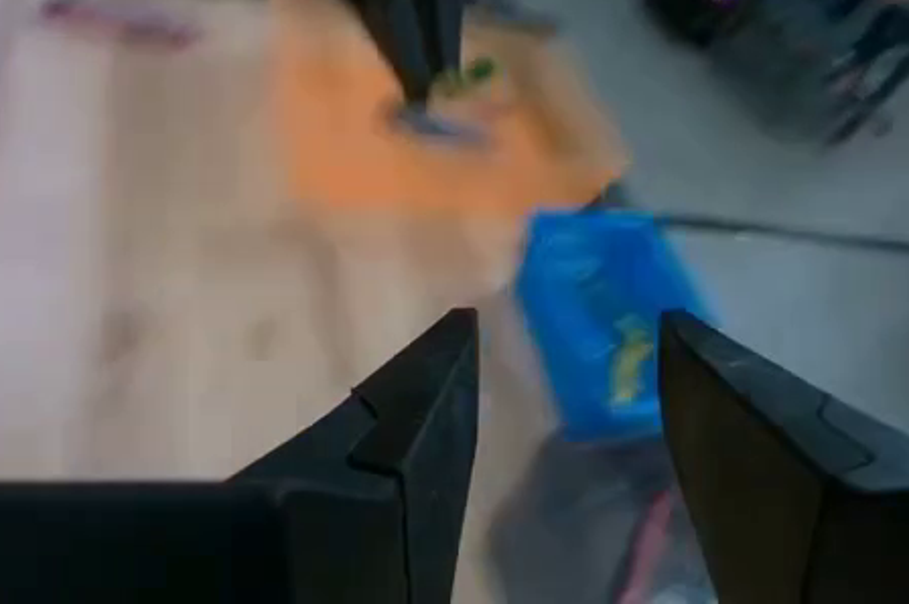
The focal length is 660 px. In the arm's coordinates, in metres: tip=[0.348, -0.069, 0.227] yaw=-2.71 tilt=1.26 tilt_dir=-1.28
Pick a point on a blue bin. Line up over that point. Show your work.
Blue bin: pixel (601, 276)
Spot straight below the gripper: below the picture
Offset right in the picture ≈ 0.152 m
Offset up in the picture ≈ 0.293 m
Picture right, in the arm's axes = (cos(yaw), sin(yaw)) = (cos(-2.71), sin(-2.71)) = (-0.908, -0.418)
Picture up, in the arm's axes = (-sin(yaw), cos(yaw)) = (0.418, -0.908)
Move = offset right × picture right + offset up × picture up = 0.152 × (-0.908, -0.418) + 0.293 × (0.418, -0.908) = (-0.016, -0.330) m
Target = tip + move = (0.348, -0.069) + (-0.016, -0.330) = (0.332, -0.399) m
Distance to move = √((-0.016)² + (-0.330)²) = 0.330 m
Lined up before the move (within 0.02 m)? 0.330 ≥ 0.02, so no
